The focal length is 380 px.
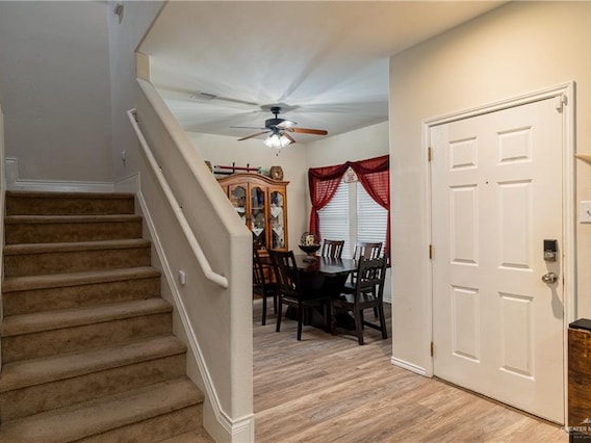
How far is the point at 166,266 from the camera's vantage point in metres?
2.46

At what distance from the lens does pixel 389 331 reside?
4.32 m

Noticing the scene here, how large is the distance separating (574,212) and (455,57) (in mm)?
1329

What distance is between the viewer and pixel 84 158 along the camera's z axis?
392 centimetres

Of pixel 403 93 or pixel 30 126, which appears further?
pixel 30 126

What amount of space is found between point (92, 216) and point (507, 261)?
2.93 m

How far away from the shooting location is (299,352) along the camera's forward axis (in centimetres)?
363

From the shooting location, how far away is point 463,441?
2186 millimetres

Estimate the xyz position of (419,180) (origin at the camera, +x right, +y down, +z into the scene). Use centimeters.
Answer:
(97, -32, 301)

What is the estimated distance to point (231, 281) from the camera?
5.78 ft

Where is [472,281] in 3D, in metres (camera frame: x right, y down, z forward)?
(1.26, 0.42, 2.73)

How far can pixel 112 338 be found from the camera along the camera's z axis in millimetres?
2180

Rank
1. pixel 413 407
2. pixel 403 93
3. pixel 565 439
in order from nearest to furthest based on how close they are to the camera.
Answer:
pixel 565 439, pixel 413 407, pixel 403 93

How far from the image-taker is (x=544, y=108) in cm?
233

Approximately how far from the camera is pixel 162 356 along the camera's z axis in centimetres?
211

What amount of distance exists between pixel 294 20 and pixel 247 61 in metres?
0.82

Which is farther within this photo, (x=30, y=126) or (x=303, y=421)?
(x=30, y=126)

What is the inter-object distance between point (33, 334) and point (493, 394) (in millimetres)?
2875

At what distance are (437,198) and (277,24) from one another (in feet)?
5.64

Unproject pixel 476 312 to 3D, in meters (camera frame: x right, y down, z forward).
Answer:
(1.27, 0.64, 2.72)

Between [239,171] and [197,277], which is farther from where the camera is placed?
[239,171]

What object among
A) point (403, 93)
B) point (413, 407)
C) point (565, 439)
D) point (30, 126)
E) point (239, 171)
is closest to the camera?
point (565, 439)

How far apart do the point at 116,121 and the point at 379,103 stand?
116 inches
